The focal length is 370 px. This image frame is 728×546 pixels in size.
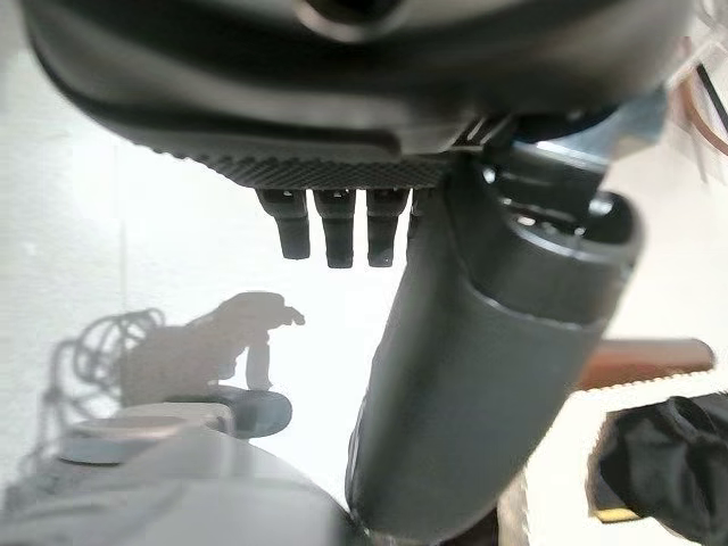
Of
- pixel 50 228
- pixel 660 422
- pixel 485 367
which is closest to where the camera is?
pixel 485 367

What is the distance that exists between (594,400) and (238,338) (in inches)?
19.02

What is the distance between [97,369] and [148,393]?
71mm

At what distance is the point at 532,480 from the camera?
316 millimetres

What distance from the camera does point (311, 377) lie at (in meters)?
0.62

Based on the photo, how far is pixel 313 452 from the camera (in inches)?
23.23

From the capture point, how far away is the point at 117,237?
0.54 m

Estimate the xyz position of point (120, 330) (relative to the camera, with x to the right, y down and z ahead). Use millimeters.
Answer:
(-352, 86, 517)

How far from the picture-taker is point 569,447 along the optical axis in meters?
0.35

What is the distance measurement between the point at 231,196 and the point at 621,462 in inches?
25.12

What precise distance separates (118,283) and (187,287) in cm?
8.7

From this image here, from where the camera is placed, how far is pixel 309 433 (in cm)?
59.5

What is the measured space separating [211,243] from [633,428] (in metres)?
0.60

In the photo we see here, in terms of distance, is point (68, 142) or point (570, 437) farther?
point (68, 142)

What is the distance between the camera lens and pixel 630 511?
35.0 cm

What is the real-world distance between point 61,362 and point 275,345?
0.903ft

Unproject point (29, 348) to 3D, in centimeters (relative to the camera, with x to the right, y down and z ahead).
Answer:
(-43.8, 10.2, 47.1)

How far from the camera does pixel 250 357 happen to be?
0.58 meters

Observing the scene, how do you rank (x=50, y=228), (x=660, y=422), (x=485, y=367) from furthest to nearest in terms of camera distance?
(x=50, y=228) → (x=660, y=422) → (x=485, y=367)

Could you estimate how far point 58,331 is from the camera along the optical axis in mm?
487

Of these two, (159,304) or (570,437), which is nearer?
(570,437)

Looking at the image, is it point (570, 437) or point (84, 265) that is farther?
point (84, 265)

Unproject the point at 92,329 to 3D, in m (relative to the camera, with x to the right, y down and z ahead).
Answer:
(-0.380, 0.082, 0.503)
